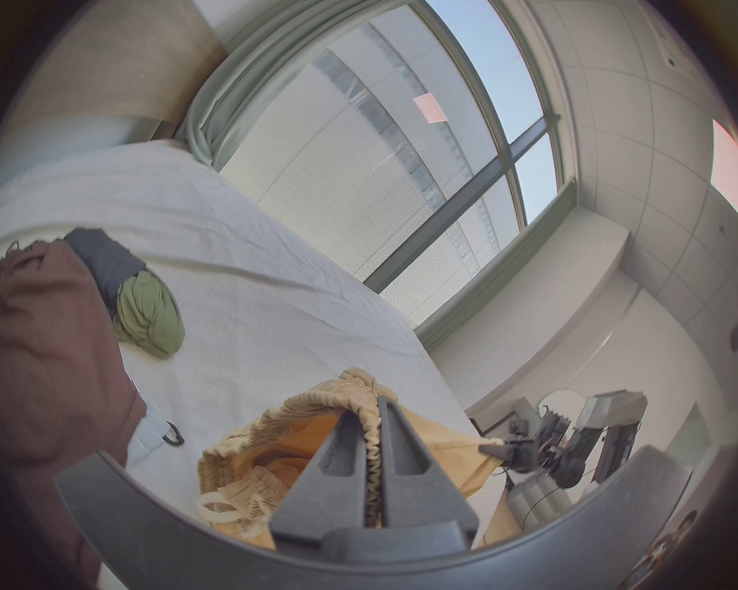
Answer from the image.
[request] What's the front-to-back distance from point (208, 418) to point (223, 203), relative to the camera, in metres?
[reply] 0.42 m
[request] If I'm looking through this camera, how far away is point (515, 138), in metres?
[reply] 1.21 m
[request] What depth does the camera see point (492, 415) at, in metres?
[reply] 1.83 m
